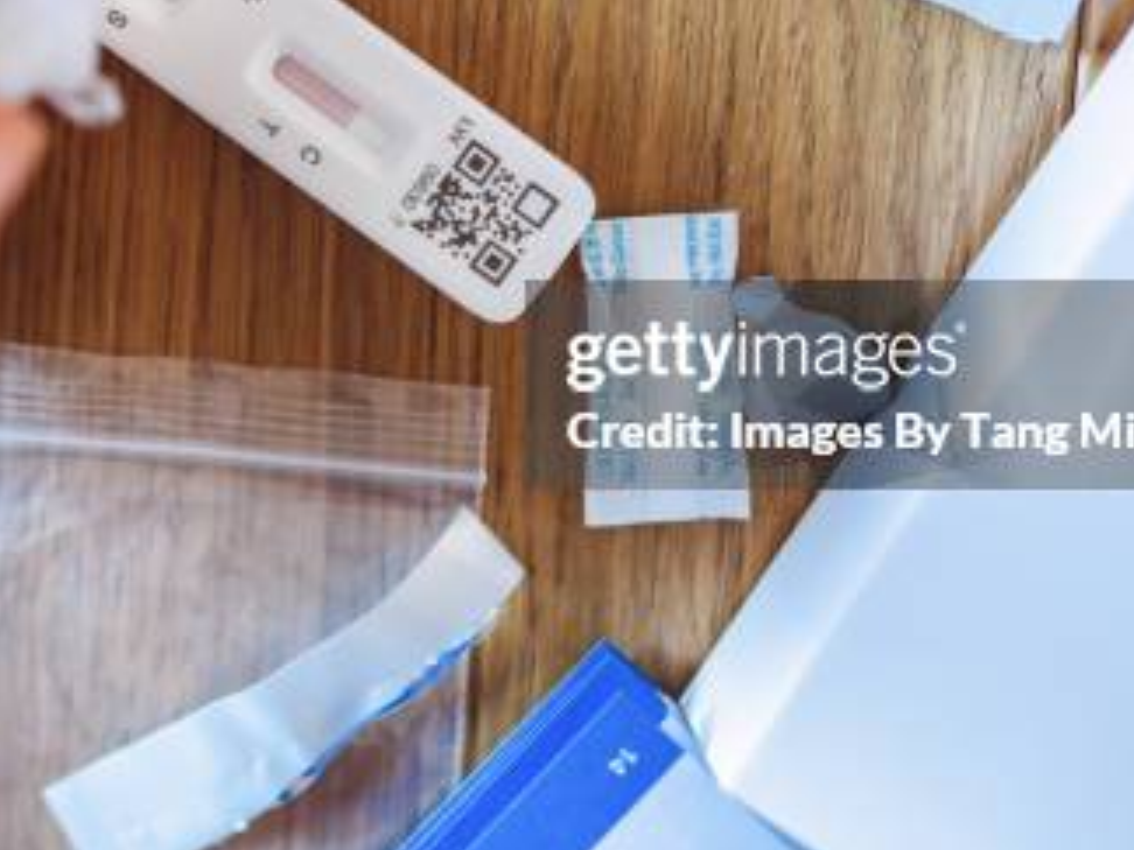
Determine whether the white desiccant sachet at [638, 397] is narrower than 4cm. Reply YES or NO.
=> YES.
